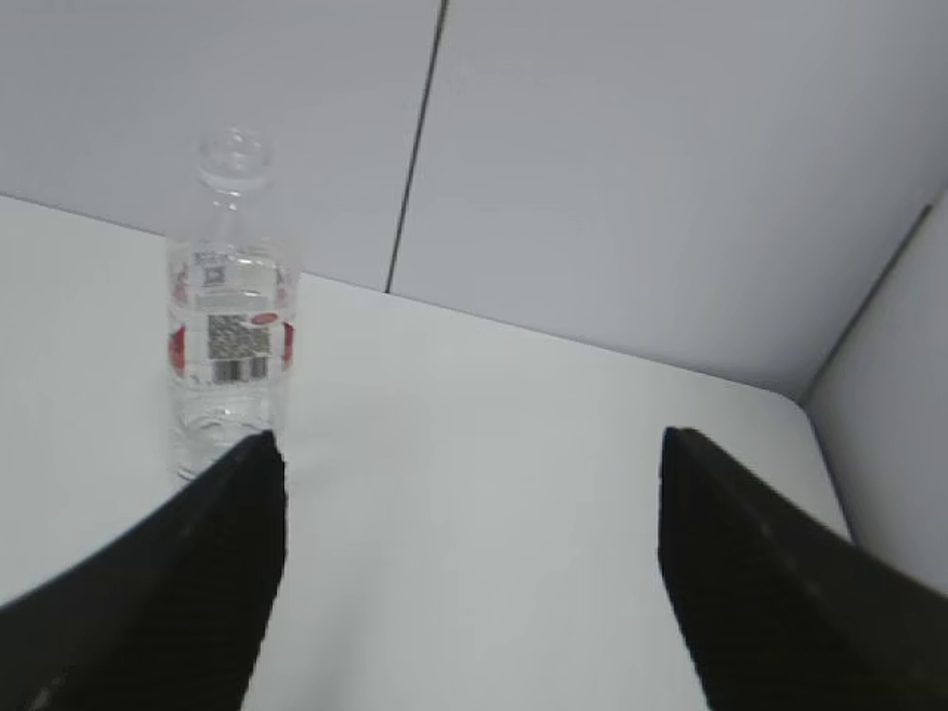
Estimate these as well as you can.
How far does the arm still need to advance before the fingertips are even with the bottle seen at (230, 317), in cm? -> 21.5 cm
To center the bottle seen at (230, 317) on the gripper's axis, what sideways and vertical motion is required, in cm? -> left by 10.8 cm; down by 6.3 cm
